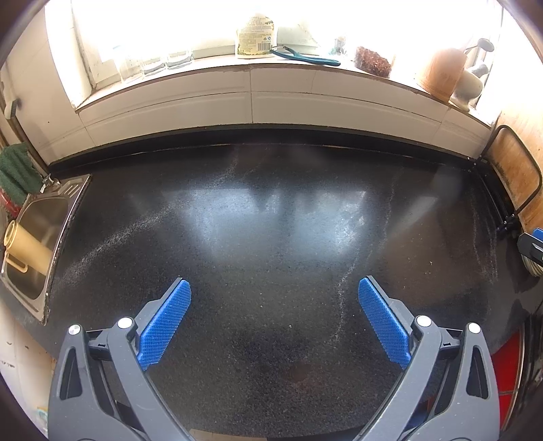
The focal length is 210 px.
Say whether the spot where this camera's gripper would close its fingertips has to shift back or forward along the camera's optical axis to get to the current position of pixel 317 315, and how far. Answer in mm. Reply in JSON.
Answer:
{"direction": "forward", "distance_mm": 116}

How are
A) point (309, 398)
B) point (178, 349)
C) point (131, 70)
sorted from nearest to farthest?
point (309, 398)
point (178, 349)
point (131, 70)

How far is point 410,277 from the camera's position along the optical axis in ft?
0.881

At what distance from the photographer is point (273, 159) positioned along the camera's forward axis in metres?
0.394

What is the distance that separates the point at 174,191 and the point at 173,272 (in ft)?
0.514

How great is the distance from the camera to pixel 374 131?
395 millimetres

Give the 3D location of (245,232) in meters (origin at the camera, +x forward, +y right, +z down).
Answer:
(0.310, -0.041, 0.019)

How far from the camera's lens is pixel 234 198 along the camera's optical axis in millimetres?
343

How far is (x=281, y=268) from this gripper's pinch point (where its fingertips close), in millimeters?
155

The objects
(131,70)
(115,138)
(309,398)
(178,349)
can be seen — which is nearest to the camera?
(309,398)

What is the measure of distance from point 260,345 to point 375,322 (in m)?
0.187

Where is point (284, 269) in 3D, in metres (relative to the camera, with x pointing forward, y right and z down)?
(0.281, 0.017, 0.068)

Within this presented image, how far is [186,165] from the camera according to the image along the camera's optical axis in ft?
1.278

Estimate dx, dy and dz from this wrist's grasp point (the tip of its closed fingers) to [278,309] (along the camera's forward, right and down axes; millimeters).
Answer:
(121, 8, 81)

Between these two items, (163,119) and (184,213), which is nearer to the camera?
(184,213)

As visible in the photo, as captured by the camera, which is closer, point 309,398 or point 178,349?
point 309,398

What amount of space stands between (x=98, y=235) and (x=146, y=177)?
158 millimetres

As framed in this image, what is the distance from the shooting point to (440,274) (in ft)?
0.877

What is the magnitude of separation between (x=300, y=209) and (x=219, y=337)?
0.227m

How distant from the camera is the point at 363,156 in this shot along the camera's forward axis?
0.410m

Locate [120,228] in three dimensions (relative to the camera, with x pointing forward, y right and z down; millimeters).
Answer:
(309, -278, 16)

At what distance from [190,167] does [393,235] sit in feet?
1.306

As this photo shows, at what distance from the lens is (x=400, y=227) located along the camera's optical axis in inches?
12.48

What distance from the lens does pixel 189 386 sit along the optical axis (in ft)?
0.618

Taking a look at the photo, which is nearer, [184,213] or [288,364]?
[288,364]

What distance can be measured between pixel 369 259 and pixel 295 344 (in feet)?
0.540

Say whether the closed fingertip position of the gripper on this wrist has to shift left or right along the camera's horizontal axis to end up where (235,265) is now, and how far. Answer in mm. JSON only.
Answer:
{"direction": "left", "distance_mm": 52}
